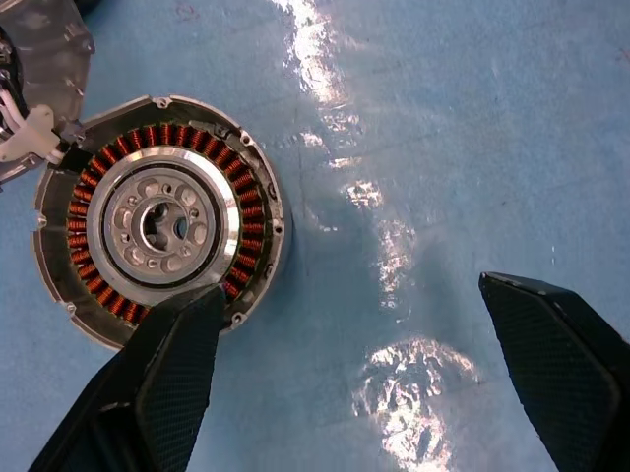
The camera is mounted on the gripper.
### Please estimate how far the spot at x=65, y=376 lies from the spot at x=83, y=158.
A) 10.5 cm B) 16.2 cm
A

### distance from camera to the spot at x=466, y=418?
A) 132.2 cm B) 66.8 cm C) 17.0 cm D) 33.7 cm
C

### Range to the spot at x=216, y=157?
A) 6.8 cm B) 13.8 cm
B

